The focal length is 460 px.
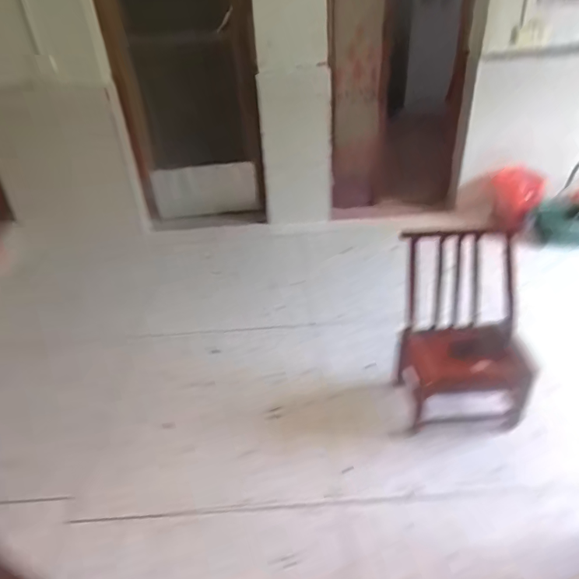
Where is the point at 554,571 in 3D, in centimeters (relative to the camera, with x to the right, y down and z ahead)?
(71.6, 76.3, 124.2)

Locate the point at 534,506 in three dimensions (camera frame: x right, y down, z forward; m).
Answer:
(0.744, 0.659, 1.398)

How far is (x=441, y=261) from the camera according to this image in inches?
64.43

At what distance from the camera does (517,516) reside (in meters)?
1.373

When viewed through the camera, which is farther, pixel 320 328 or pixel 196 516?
pixel 320 328

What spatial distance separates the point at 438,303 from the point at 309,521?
903mm

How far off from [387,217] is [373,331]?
1024 mm

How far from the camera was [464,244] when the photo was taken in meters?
1.586

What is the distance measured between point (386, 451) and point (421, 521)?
0.251 meters

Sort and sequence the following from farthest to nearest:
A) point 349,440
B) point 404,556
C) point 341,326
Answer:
point 341,326 > point 349,440 > point 404,556

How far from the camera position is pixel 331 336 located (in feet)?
7.113

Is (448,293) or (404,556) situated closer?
(404,556)

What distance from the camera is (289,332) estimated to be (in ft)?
7.261

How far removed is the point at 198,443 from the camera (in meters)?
1.664

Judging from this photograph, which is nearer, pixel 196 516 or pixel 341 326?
pixel 196 516

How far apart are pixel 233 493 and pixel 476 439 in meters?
0.852

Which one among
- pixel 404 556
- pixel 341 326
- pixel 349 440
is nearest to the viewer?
pixel 404 556

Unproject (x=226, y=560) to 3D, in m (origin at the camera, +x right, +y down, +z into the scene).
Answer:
(-0.181, 0.784, 1.328)

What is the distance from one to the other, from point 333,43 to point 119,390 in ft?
7.113

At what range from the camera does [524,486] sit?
1.457 metres

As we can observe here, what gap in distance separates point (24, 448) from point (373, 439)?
1.298 metres

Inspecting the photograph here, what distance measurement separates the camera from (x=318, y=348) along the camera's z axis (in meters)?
2.116

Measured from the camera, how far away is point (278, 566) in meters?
1.301
